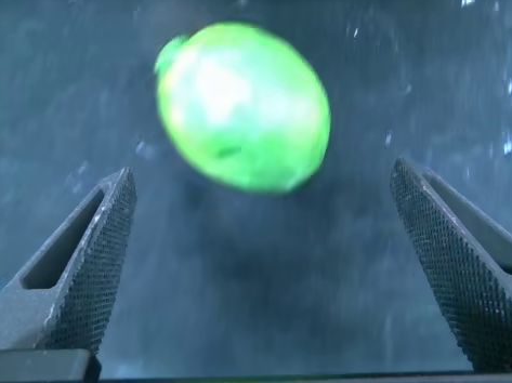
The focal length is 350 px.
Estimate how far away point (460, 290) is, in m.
0.085
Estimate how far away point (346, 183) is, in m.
0.208
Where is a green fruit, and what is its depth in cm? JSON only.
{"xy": [243, 100], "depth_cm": 12.7}
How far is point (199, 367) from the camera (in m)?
0.245
